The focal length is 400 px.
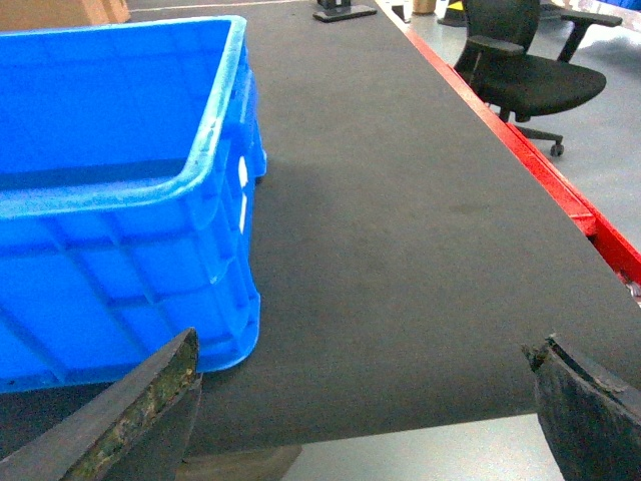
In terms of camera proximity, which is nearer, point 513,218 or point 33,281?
point 33,281

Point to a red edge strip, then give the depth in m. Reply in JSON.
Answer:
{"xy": [561, 190], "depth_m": 0.469}

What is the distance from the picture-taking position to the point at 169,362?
0.279 ft

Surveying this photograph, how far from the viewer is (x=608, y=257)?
1.330 ft

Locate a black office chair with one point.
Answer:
[526,71]

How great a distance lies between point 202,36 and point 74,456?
45.1 cm

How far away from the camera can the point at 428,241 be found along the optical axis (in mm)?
403

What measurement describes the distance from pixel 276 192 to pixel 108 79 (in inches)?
8.71

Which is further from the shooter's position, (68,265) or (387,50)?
(387,50)

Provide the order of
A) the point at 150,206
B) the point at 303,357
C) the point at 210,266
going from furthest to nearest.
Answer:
1. the point at 303,357
2. the point at 210,266
3. the point at 150,206

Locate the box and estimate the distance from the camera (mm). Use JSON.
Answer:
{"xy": [120, 231], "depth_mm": 203}

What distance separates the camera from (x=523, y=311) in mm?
336

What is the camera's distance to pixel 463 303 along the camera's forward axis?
344mm

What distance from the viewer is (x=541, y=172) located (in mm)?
497

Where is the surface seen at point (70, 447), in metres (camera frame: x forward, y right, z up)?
(0.064, -0.041, -0.032)

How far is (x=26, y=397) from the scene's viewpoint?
29.4 centimetres

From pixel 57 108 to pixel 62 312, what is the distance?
33.3 cm

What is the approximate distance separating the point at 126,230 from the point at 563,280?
0.352 metres

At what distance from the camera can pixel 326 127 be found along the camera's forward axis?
1.996 feet

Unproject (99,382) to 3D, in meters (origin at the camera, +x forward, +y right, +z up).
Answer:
(0.297, -0.170, -0.100)
